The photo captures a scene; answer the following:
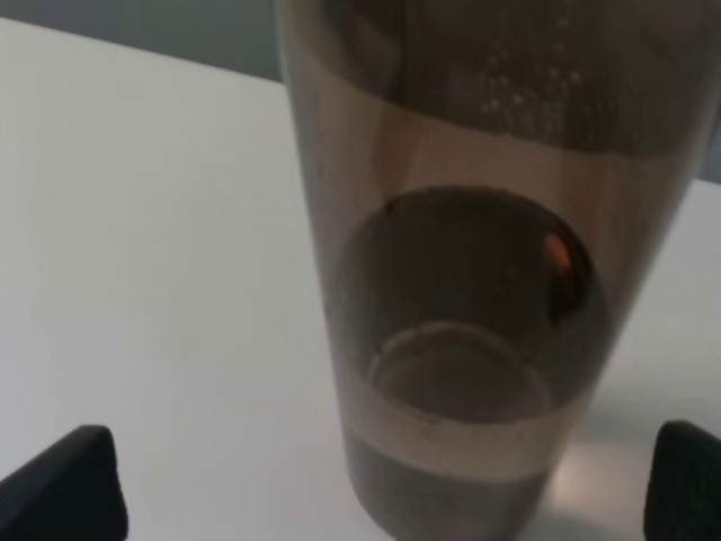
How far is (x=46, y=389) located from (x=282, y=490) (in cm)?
9.8

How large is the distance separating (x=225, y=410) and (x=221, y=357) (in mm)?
23

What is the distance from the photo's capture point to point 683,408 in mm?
253

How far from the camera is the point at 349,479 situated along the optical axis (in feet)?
0.77

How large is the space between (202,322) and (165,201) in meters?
0.08

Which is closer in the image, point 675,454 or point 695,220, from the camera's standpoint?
point 675,454

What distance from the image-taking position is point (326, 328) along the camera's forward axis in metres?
0.28

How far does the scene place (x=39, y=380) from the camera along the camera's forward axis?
25.9cm

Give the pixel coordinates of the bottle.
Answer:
[473, 272]

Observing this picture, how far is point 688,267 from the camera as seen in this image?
301mm

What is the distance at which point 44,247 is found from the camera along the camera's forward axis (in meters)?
0.30

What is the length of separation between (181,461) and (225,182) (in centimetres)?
14.5

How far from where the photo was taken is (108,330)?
0.27 meters

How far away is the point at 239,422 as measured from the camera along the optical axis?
247 mm

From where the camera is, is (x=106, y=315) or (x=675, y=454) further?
(x=106, y=315)

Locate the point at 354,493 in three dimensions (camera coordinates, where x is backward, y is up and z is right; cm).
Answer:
(-23.0, -7.4, -0.3)

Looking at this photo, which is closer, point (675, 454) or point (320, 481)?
point (675, 454)

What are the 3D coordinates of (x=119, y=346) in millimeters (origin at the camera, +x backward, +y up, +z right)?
(-269, -29, -95)
